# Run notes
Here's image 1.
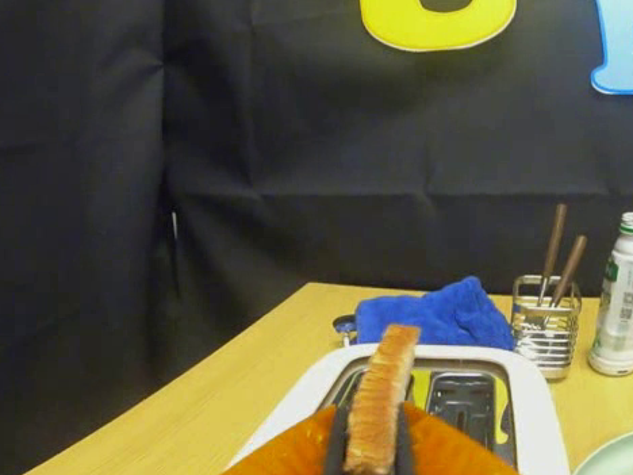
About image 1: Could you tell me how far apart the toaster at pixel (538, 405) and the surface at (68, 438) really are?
Approx. 905 millimeters
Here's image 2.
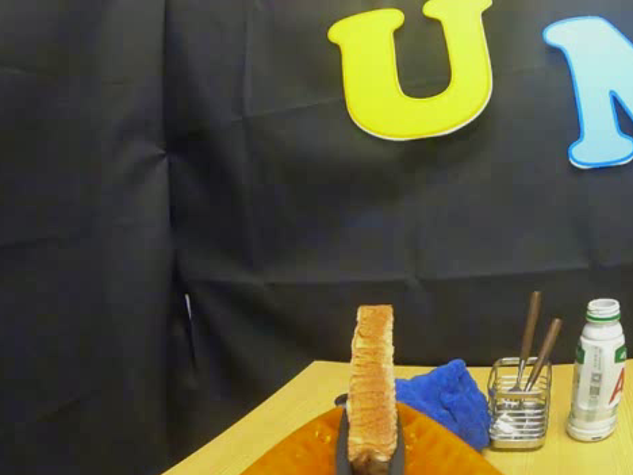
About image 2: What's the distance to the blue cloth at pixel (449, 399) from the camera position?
Approx. 487 millimeters
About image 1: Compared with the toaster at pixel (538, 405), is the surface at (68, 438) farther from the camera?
Yes
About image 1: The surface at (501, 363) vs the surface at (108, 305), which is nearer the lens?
The surface at (501, 363)
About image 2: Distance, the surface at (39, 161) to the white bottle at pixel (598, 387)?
Approx. 988 millimeters
